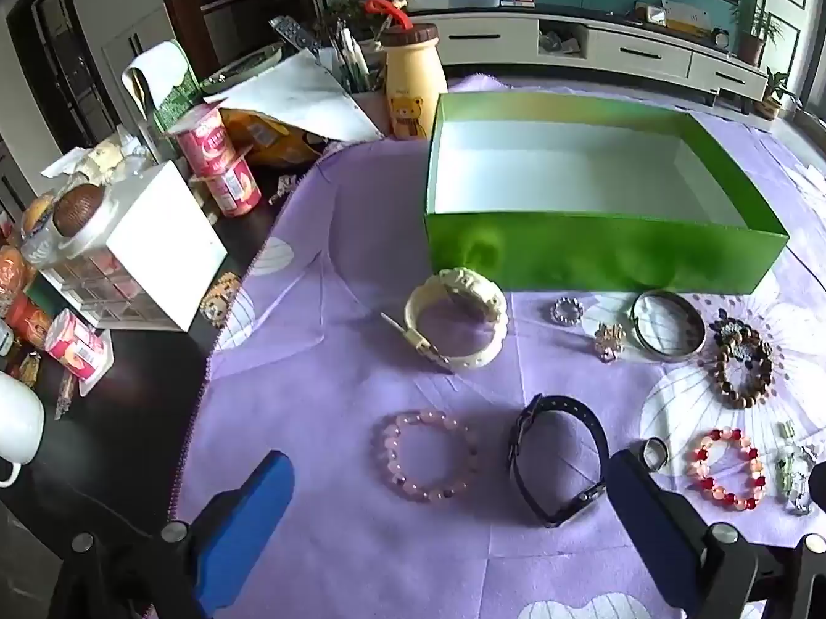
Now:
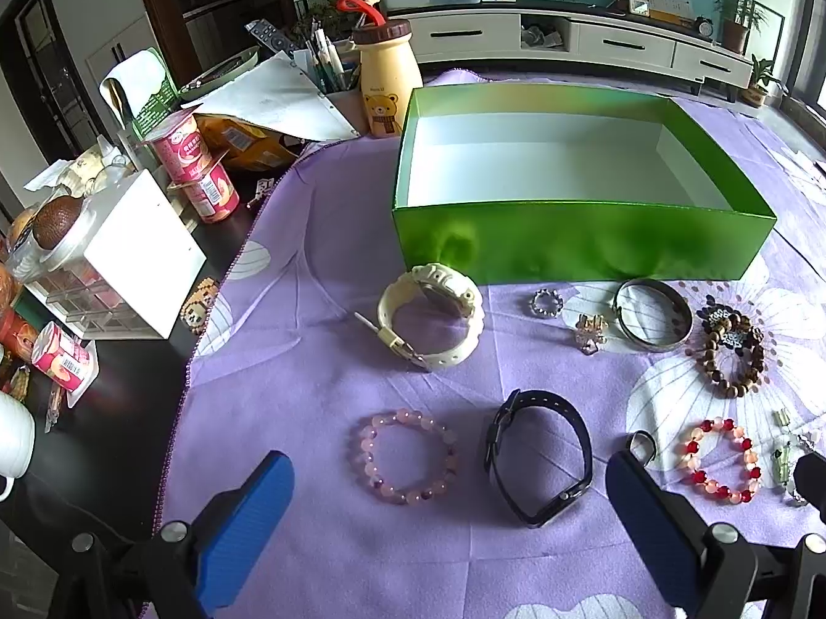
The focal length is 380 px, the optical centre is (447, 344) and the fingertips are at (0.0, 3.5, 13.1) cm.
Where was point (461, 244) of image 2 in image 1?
[487, 250]
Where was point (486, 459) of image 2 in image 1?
[507, 460]
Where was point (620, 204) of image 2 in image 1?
[640, 219]
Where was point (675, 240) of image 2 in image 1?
[691, 254]
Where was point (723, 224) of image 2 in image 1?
[738, 240]
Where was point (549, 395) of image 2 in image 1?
[569, 400]
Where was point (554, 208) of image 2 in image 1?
[577, 220]
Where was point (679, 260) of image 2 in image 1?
[694, 274]
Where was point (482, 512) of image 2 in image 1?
[502, 510]
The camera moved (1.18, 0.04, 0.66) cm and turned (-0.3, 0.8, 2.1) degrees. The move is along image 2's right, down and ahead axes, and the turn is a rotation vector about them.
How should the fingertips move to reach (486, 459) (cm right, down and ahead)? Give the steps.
Match in image 1: (507, 460)
Lens distortion: small
With the camera's turn undone = (507, 460) rotated by (0.3, -0.8, -2.1) degrees = (506, 455)
Shift in x = 506 - 486 = 20 px
Pixels from centre = 506 - 447 = 59 px
Depth = (focal length * move right - pixels from centre * move ahead) / shift = (380 * 1.18 - 59 * 0.66) / 20 = (448.4 - 38.94) / 20 = 409.46 / 20 = 20.5 cm
Right of the camera ~ 2.1 cm
Down from the camera ~ 6.4 cm
From the fingertips = (right, down, depth) - fingertips = (2.1, 6.4, 20.5) - (0.0, 3.5, 13.1) = (2.1, 2.9, 7.4) cm
Is that point where the fingertips would close? no
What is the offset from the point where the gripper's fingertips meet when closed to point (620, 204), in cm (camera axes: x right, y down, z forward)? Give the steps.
Match in image 1: (640, 219)
Lens distortion: too large to triangulate
Depth by eye ~ 19.4 cm
Right of the camera ~ 10.0 cm
Down from the camera ~ -8.1 cm
From the fingertips = (right, down, depth) - fingertips = (10.0, -8.1, 19.4) - (0.0, 3.5, 13.1) = (10.0, -11.6, 6.3) cm
Is that point where the fingertips would close? no
